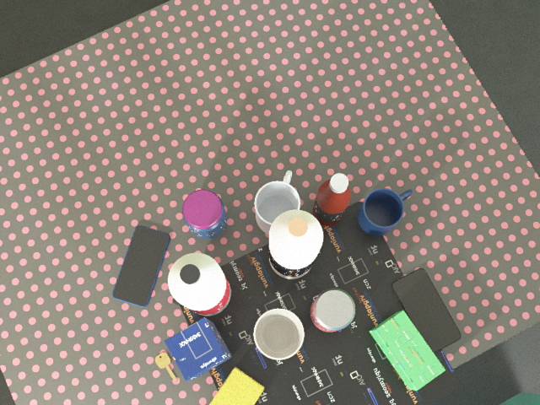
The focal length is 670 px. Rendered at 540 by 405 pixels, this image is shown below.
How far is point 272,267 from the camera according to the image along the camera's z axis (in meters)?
1.296

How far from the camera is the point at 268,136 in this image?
1375 millimetres

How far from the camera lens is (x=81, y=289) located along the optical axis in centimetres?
130.5

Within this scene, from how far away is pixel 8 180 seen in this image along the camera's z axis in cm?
135.3

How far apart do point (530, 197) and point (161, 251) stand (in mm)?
742

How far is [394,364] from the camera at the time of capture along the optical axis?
1.244 metres

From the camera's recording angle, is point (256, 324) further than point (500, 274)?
No

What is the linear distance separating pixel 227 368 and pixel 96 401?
0.251 meters

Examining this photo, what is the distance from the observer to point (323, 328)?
4.012ft

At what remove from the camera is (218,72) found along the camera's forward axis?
1.406m

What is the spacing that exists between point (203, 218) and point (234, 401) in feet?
1.117

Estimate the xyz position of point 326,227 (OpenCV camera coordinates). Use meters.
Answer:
(0.113, 0.049, 1.333)

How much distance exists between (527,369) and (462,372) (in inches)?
8.14

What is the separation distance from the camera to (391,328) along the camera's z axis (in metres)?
1.219

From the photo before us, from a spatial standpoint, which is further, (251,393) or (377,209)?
(377,209)

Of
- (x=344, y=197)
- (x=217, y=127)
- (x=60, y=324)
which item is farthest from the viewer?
(x=217, y=127)

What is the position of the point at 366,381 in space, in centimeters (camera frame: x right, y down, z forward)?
(18.2, 33.8, 126.7)
